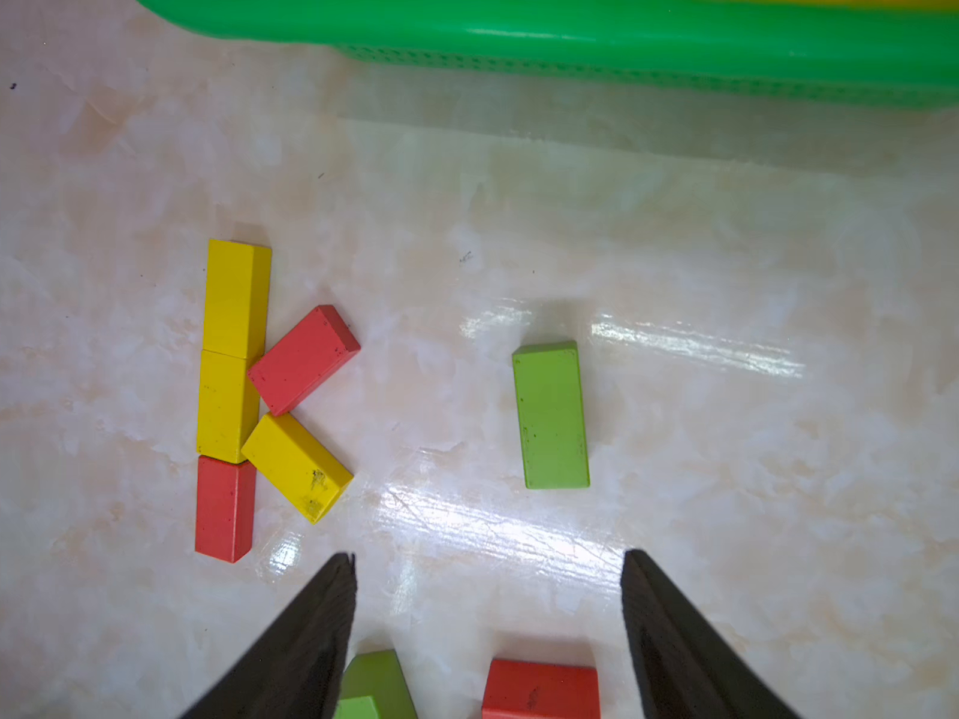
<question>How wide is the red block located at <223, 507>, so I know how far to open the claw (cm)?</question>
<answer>My estimate is 3.5 cm.</answer>
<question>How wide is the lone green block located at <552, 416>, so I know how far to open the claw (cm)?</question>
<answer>My estimate is 3.0 cm.</answer>
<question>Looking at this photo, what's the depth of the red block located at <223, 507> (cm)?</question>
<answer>Roughly 24.8 cm from the viewpoint.</answer>
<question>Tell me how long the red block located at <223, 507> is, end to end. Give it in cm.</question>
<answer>Best guess, 6.0 cm.</answer>
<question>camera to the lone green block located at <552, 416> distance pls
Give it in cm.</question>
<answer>The depth is 18.7 cm.</answer>
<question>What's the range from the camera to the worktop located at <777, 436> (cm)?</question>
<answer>19.8 cm, roughly.</answer>
